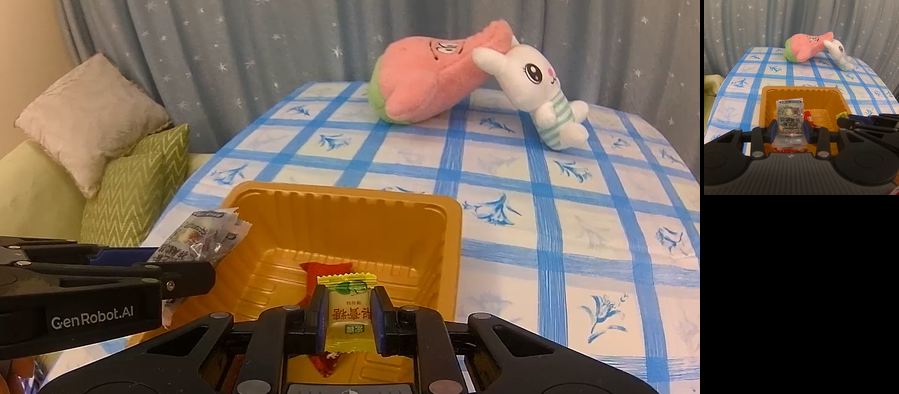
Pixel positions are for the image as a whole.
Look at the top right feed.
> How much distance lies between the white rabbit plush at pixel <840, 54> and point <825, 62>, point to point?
I get 0.125 meters.
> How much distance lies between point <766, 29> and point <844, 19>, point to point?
I get 0.516 meters.
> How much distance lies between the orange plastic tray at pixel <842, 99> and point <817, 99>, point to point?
I get 0.069 meters.
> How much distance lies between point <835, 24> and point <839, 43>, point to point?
I get 0.257 meters.
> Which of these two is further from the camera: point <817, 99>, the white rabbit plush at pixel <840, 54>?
The white rabbit plush at pixel <840, 54> is the more distant one.
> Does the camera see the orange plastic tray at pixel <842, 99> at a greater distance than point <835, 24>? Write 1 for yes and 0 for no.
0
